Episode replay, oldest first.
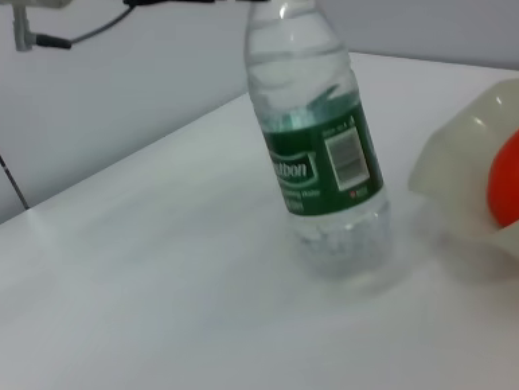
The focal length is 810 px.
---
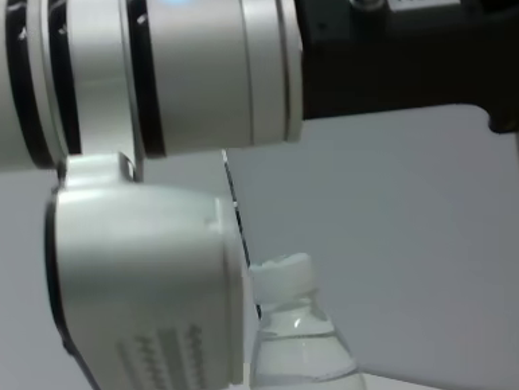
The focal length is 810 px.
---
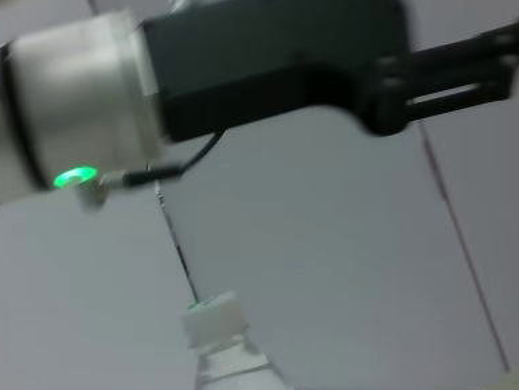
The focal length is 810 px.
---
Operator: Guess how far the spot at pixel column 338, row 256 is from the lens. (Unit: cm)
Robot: 73.4 cm, roughly.
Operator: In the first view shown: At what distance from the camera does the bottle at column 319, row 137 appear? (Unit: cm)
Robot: I'd estimate 45.7 cm.
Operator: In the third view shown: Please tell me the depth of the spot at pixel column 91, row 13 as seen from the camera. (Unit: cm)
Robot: It's 93.6 cm away.
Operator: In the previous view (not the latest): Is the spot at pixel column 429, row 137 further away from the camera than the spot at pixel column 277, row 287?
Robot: Yes
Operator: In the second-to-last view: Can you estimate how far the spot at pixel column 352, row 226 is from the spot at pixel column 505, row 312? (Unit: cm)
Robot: Straight line: 17.5 cm.
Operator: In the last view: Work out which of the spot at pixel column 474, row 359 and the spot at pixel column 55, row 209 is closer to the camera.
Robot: The spot at pixel column 474, row 359.
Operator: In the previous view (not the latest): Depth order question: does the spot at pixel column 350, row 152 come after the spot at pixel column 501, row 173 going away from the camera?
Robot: Yes
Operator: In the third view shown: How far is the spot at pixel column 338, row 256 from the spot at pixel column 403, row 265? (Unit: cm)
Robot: About 7.7 cm.
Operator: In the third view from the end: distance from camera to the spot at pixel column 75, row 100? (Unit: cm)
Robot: About 89.2 cm from the camera.
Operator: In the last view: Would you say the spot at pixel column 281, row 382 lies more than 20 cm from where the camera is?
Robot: Yes
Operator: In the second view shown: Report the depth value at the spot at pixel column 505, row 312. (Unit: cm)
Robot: It's roughly 64.1 cm from the lens.
